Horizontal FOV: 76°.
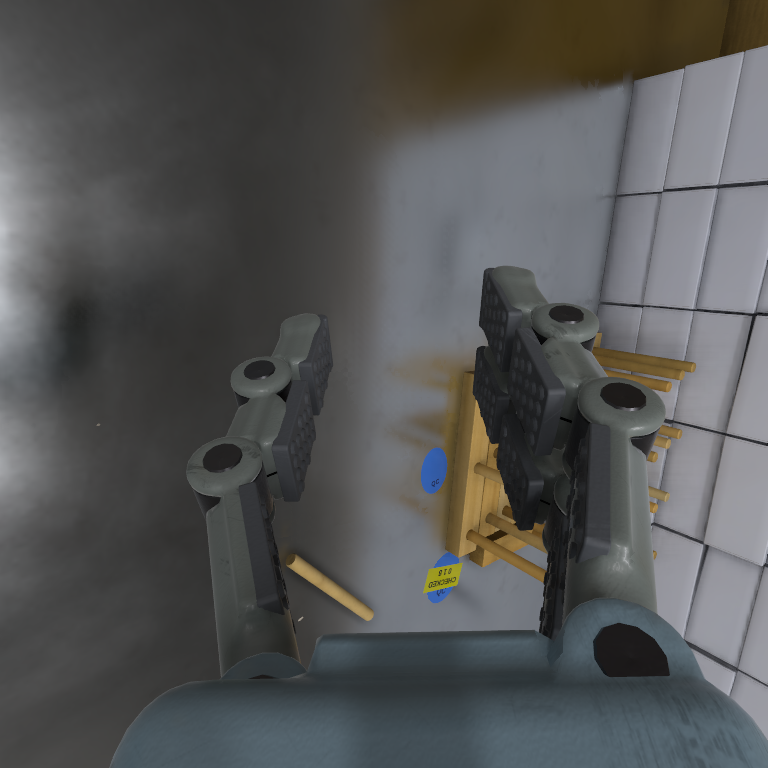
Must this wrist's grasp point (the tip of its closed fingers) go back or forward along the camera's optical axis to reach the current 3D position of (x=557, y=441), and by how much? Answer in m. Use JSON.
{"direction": "back", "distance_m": 0.041}

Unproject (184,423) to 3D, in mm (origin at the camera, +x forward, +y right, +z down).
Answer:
(260, -105, 21)

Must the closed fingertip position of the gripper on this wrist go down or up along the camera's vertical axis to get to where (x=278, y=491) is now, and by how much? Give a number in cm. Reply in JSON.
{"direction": "down", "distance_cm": 3.4}

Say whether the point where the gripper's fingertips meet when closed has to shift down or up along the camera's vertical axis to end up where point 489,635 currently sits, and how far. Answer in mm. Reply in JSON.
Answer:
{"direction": "down", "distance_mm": 40}

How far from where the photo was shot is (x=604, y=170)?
46.8 centimetres

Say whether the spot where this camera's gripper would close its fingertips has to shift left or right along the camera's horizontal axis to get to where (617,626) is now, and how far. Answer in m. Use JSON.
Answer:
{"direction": "right", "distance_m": 0.021}

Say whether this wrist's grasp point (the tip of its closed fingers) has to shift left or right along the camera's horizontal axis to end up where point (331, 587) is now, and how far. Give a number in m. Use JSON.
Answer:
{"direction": "left", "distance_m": 0.042}

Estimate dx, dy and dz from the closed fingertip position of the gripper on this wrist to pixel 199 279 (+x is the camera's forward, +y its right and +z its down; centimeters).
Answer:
(10.4, -9.9, -4.3)

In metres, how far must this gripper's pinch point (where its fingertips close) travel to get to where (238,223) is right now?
0.16

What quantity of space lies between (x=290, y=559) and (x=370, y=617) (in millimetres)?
97

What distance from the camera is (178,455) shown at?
0.26 meters

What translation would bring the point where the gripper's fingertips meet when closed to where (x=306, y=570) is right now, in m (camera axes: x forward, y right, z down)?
(0.177, -0.057, 0.131)

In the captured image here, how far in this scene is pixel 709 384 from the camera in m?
0.44

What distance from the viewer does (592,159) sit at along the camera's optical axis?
45.2 cm

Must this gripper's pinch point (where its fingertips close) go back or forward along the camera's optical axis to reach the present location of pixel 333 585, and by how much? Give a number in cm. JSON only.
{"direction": "forward", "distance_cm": 19.6}

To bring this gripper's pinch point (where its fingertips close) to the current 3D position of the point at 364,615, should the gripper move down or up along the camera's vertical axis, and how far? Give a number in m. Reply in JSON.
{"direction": "down", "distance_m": 0.182}

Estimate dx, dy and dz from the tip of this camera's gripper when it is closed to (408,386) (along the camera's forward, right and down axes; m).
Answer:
(0.215, 0.012, 0.011)

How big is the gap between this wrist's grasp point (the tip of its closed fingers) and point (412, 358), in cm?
21.2
